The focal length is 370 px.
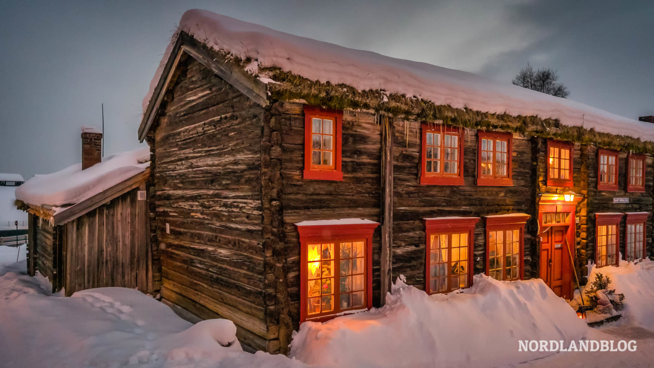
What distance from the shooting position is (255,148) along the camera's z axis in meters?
6.92

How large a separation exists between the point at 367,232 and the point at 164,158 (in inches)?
247

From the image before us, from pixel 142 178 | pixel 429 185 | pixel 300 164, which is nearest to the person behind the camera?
pixel 300 164

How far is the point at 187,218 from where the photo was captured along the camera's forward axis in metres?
9.30

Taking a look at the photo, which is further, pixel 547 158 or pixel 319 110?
pixel 547 158

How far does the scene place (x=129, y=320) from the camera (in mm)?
7832

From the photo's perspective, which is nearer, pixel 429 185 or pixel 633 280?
pixel 429 185

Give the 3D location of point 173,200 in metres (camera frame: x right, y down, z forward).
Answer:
(-4.08, 0.44, 9.87)

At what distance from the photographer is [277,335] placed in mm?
6777

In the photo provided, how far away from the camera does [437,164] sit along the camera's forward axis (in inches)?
354

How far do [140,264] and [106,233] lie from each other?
122cm

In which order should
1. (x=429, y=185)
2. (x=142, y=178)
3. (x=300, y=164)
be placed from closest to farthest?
(x=300, y=164) → (x=429, y=185) → (x=142, y=178)

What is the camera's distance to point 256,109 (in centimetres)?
691

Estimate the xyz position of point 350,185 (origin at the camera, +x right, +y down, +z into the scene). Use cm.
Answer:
(50, 4, 764)

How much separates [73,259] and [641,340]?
14482mm

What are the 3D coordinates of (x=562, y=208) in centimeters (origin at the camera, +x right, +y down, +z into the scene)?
(724, 74, 1136)

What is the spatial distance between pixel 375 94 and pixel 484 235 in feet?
16.1

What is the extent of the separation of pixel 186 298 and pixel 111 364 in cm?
386

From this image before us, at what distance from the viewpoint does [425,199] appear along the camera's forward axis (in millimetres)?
8758

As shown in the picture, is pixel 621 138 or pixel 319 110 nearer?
pixel 319 110

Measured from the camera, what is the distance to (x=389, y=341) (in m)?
6.74

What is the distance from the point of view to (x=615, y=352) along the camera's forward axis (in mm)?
8203

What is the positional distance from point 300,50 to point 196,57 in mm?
2544
